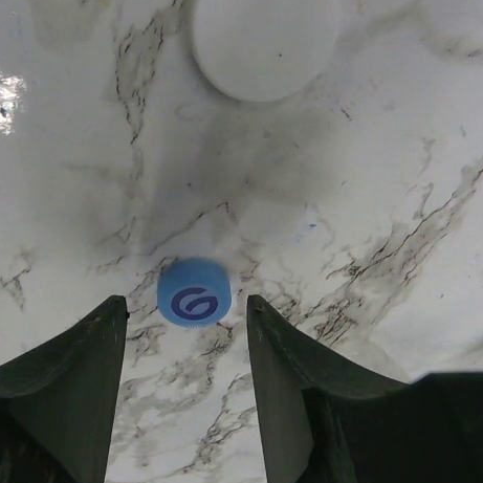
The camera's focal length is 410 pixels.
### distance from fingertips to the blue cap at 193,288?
2.0 centimeters

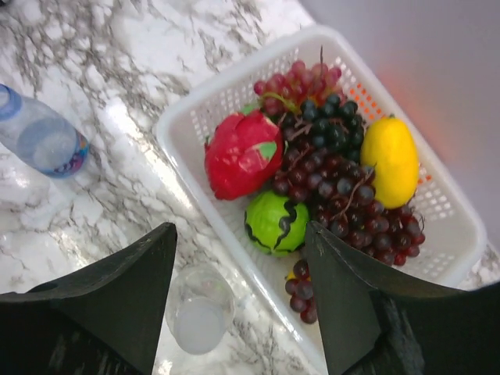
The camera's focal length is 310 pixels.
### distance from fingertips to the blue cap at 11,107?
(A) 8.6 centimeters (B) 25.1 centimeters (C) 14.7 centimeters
B

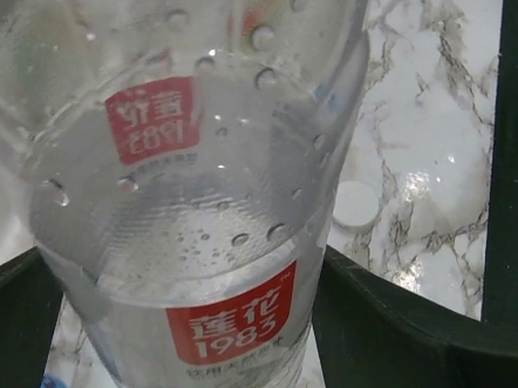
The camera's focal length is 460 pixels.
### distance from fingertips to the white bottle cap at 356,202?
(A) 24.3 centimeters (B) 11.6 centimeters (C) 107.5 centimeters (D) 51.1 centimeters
A

